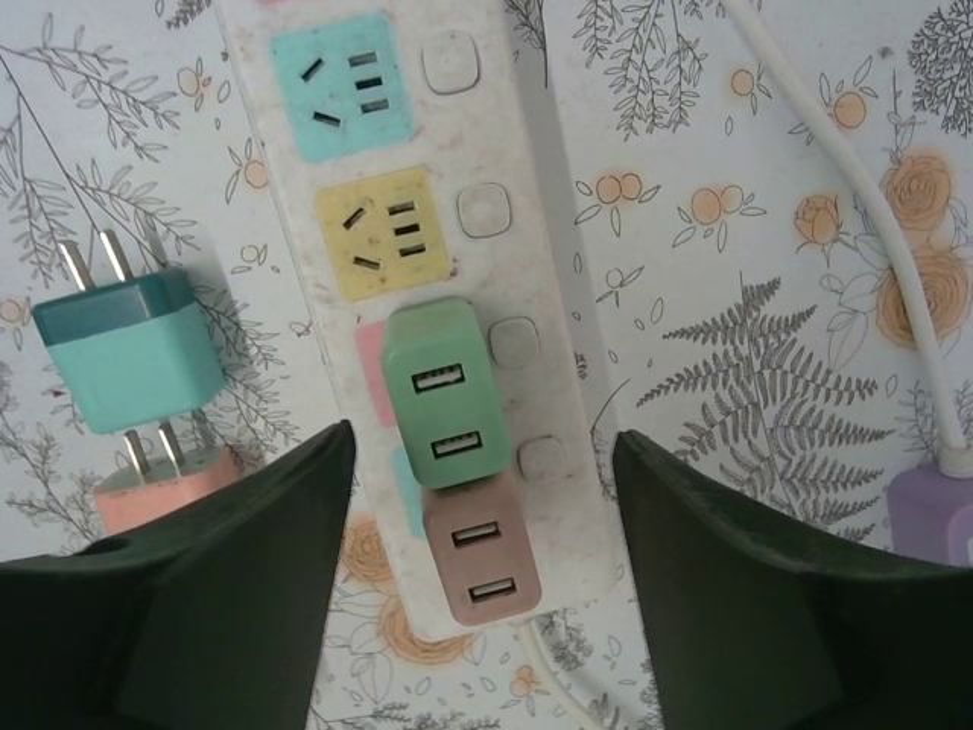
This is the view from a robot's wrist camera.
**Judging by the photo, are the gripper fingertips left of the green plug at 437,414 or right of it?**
right

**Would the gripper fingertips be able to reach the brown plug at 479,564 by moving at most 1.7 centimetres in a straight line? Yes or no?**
no

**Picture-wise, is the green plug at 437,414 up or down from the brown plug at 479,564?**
up

